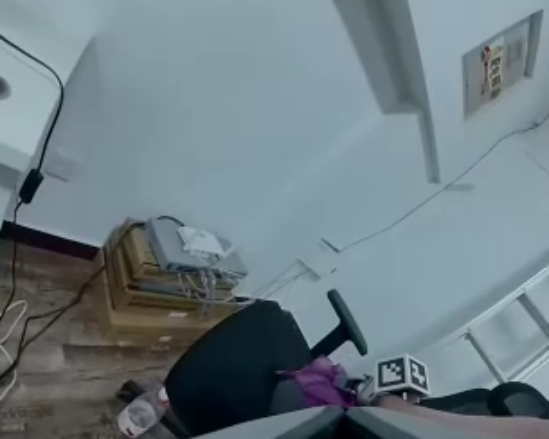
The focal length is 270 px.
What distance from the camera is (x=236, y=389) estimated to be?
49.8 cm

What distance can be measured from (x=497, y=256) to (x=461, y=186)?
0.503 meters

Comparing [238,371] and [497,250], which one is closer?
[238,371]

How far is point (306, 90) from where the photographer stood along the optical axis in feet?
3.168

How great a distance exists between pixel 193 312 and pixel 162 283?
239 mm

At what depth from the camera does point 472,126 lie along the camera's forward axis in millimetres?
1209

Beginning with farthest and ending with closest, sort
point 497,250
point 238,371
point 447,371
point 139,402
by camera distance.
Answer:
point 497,250
point 447,371
point 139,402
point 238,371

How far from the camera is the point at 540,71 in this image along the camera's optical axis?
103.4 centimetres

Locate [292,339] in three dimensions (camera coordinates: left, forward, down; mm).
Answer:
(-46, 791, 368)

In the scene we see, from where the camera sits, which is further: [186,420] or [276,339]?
[276,339]

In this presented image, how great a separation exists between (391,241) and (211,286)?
3.621ft

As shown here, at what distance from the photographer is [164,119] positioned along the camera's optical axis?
858 mm

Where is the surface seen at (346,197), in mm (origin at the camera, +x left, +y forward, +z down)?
(-378, 1436, -128)

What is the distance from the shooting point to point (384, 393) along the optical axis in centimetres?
36.7

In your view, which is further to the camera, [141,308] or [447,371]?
[447,371]

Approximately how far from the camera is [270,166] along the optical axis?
1.156m

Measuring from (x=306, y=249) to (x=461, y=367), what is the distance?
112.3 cm

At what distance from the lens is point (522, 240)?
1.176m

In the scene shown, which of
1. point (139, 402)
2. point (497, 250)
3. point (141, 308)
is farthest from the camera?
point (497, 250)

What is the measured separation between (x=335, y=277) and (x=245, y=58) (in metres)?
1.306

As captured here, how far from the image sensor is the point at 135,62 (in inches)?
27.81

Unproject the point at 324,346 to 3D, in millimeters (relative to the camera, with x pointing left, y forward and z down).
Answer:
(-155, 821, 417)

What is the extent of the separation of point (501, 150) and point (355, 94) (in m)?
1.198
